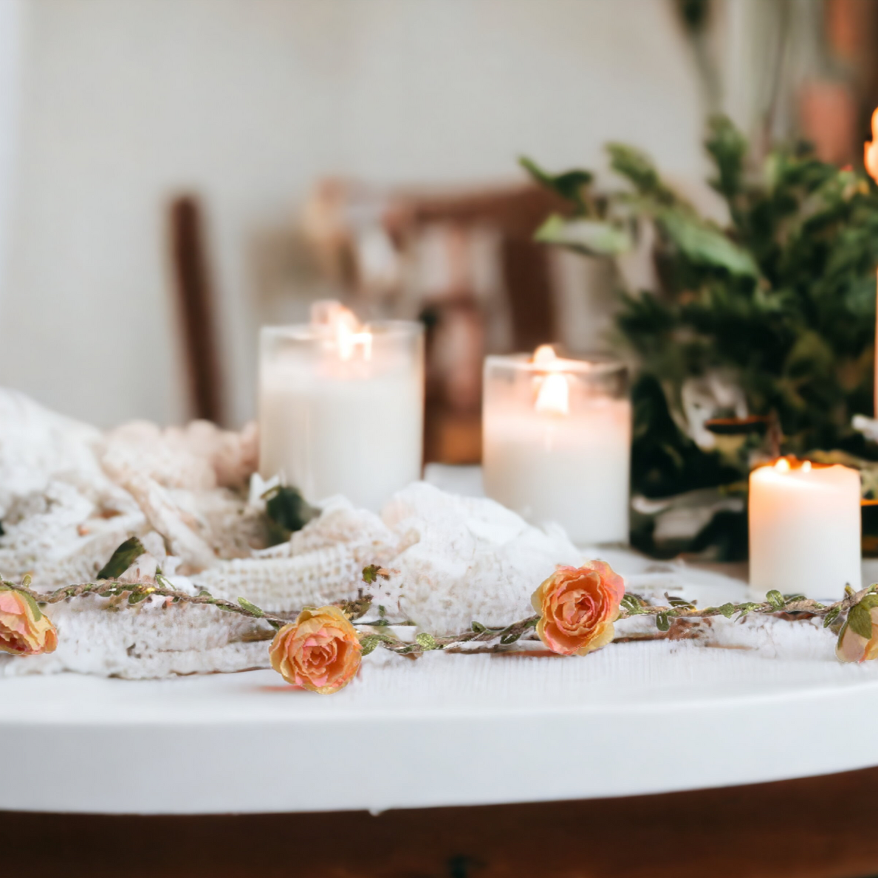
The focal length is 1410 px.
Prompt: Depth of the point at [592, 515] from the viewer?
Response: 0.694m

Prompt: Say the depth of the twine garland cord.
Response: 0.558m

Prompt: For the log: distance between the peach colored rose seen at [578, 607] and the white pillar candle seen at [341, 406]?
Response: 0.197m

Prompt: Checking: how far is the point at [858, 706] from my camera right now?
Response: 0.533m

